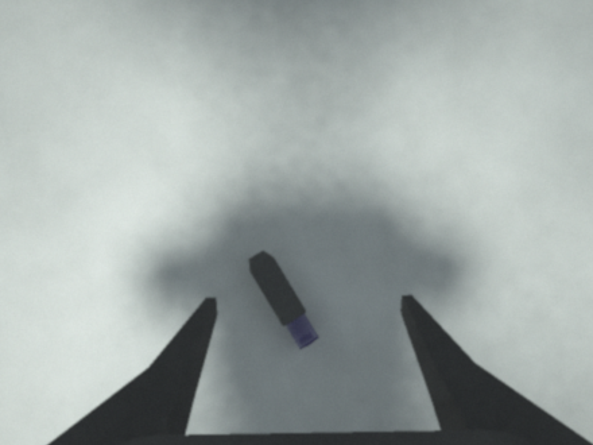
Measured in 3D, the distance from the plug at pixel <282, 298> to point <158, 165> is 10.0 centimetres.
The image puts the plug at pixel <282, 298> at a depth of 25.6 centimetres.
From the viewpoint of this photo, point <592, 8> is 30.7 centimetres away.
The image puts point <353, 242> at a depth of 27.5 centimetres.
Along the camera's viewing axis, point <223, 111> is 27.8 centimetres out.
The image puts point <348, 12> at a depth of 29.3 centimetres.
